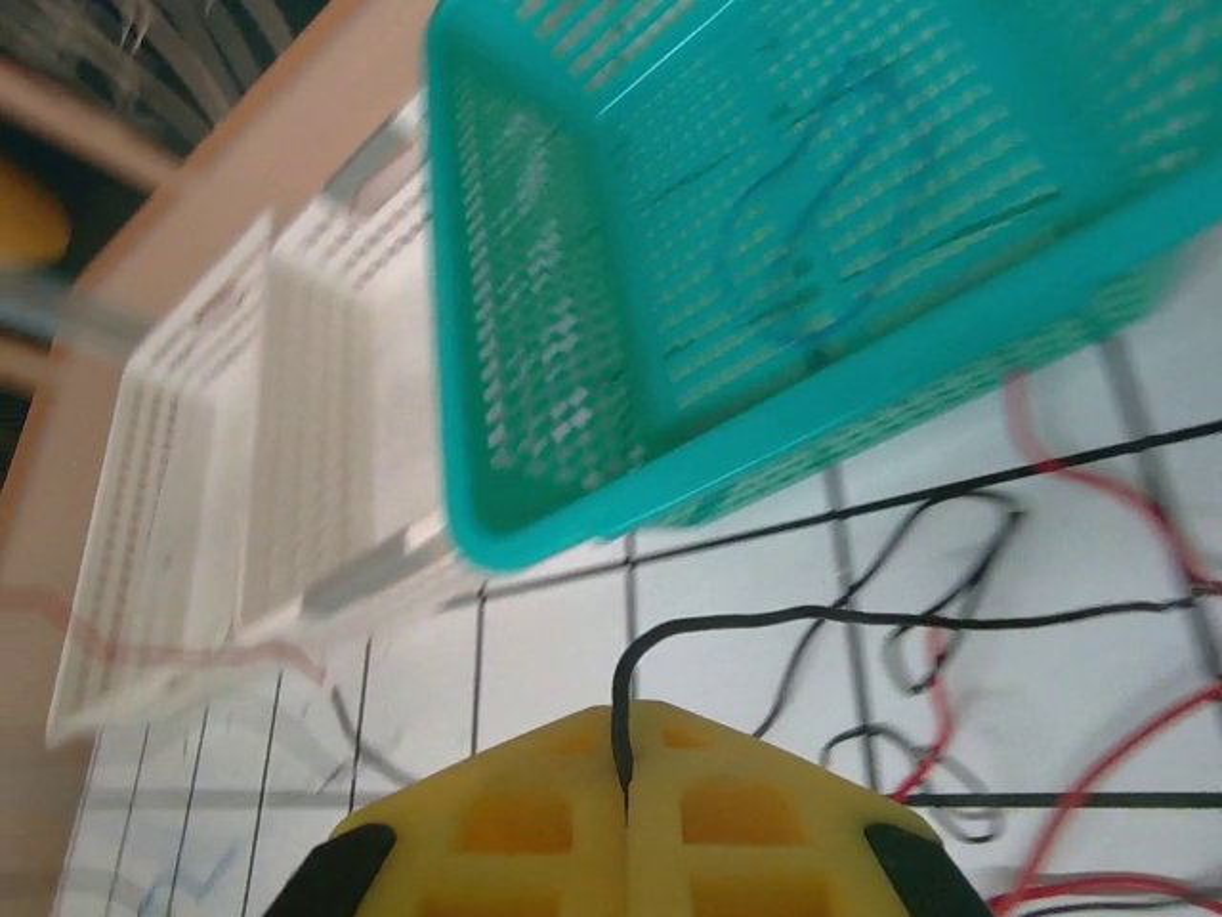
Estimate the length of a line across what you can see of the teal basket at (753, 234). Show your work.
Physical size ≈ 25.6 cm
Edges: (436, 284), (1159, 284)
Size in pixels = 1159 - 436 = 723 px
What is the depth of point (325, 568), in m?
0.44
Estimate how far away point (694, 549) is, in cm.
32.4
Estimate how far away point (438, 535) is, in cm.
30.9
